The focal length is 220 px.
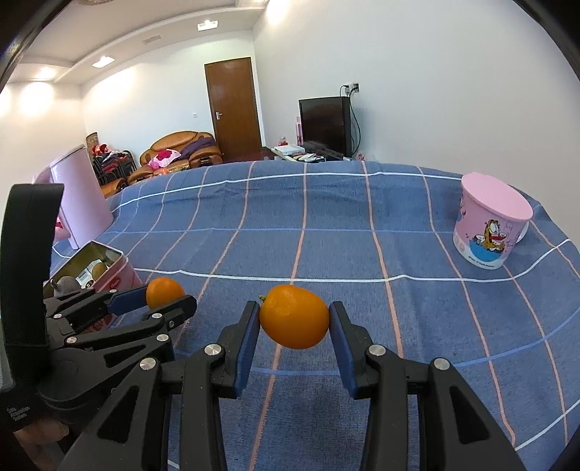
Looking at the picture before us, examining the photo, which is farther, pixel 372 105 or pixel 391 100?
pixel 372 105

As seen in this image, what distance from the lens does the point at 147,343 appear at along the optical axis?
0.295 feet

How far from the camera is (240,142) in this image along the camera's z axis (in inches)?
154.29

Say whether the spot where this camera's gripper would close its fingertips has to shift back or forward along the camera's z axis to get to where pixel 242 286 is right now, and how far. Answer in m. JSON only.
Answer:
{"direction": "forward", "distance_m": 0.083}

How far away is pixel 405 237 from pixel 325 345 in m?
0.17

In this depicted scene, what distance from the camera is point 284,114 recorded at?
2.67 meters

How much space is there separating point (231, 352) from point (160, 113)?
177.98 inches

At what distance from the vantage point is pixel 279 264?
0.767 ft

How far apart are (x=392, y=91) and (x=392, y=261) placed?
4.196 ft

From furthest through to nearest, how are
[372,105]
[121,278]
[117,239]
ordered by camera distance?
[372,105] → [117,239] → [121,278]

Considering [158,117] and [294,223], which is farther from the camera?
[158,117]

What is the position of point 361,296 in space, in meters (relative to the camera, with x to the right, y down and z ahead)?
(0.061, 0.041, 0.185)

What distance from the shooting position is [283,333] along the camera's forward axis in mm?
106

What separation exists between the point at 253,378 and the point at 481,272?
0.26m

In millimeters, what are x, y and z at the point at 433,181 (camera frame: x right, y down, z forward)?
(206, -98, 266)

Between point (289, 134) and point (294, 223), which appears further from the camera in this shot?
point (289, 134)

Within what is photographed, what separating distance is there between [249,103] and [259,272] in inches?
174.58

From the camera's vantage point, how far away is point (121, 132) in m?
2.81

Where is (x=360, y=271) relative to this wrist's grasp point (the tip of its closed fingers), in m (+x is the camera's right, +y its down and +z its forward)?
(0.066, -0.015, 0.083)

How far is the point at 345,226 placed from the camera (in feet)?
0.92

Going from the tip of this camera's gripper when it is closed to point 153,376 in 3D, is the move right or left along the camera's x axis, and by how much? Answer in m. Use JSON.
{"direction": "left", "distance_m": 0.047}

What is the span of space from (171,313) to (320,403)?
117 millimetres

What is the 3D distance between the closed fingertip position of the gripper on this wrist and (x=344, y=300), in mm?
71

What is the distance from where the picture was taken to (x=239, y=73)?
3136mm

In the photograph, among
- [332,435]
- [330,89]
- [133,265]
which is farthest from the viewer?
[330,89]

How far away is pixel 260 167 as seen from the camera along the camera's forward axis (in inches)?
13.23

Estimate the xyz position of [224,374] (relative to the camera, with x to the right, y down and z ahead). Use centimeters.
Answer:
(-2.3, 4.3, 6.6)
